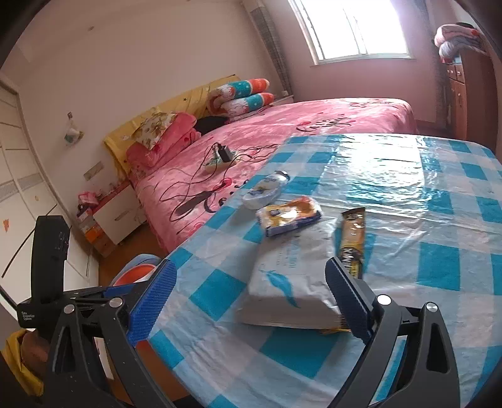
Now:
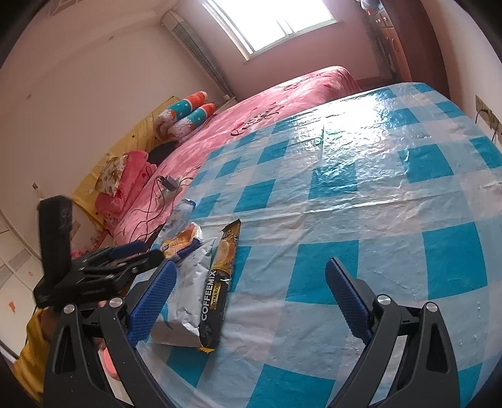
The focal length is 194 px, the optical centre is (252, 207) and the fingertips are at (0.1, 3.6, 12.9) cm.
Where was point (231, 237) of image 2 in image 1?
[359, 220]
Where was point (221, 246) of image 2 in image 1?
[351, 227]
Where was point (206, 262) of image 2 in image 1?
[333, 239]
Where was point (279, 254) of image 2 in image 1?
[405, 246]
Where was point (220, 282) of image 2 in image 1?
[357, 260]
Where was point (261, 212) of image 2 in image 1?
[379, 208]
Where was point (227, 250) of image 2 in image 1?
[359, 232]
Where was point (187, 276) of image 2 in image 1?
[315, 248]
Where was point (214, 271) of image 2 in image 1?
[350, 249]
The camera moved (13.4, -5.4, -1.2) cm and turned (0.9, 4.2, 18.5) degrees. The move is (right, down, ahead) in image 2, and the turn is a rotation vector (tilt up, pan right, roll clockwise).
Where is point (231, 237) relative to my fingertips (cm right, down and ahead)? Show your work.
In image 1: (359, 220)
Lens distortion: too large to triangulate
Depth by eye ≈ 22.2 cm
Right of the camera = (x − centre x) × depth / focal length = (231 − 252) × 22.2 / 194 = -2.4 cm
Down from the camera = (y − centre y) × depth / focal length = (237 − 207) × 22.2 / 194 = 3.4 cm
From the fingertips = (right, down, depth) − fingertips = (-2.4, 3.4, 22.2) − (0.1, 3.6, 12.9) = (-2.5, -0.2, 9.3) cm
Between the fingers? no
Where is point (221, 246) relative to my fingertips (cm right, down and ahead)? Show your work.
In image 1: (351, 227)
Lens distortion: too large to triangulate
Depth by eye ≈ 21.7 cm
Right of the camera = (x − centre x) × depth / focal length = (221 − 252) × 21.7 / 194 = -3.5 cm
Down from the camera = (y − centre y) × depth / focal length = (246 − 207) × 21.7 / 194 = 4.4 cm
From the fingertips = (right, down, depth) − fingertips = (-3.5, 4.4, 21.7) − (0.1, 3.6, 12.9) = (-3.6, 0.8, 8.8) cm
Between the fingers? no
